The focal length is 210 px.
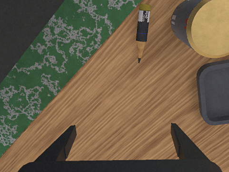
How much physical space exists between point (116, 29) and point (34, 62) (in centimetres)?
100.8

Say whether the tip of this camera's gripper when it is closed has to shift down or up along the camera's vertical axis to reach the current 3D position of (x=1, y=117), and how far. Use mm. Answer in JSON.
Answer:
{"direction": "down", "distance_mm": 170}

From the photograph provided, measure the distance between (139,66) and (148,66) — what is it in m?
0.015

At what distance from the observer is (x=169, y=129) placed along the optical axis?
1.307 feet

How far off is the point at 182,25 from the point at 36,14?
836 mm

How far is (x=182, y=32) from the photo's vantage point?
245 mm

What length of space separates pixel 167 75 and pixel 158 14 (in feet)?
0.337

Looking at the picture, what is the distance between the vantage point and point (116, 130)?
1.347 feet

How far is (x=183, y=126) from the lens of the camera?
39.3cm

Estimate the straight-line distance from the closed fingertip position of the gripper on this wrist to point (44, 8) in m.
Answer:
0.929

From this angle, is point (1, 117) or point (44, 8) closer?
point (44, 8)

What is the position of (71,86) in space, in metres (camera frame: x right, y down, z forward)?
(-0.077, 0.000, 0.388)

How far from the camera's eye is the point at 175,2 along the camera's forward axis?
321 mm

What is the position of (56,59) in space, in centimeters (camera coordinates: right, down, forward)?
(-32.9, -15.1, 121.8)

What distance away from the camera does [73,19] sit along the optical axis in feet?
3.710

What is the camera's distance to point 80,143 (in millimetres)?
429

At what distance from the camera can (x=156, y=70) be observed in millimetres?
361

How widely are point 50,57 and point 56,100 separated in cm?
87.5

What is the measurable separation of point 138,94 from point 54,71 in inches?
37.50

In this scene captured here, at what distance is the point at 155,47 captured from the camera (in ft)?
1.141

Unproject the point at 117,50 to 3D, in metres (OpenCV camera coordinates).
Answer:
(0.005, -0.059, 0.356)
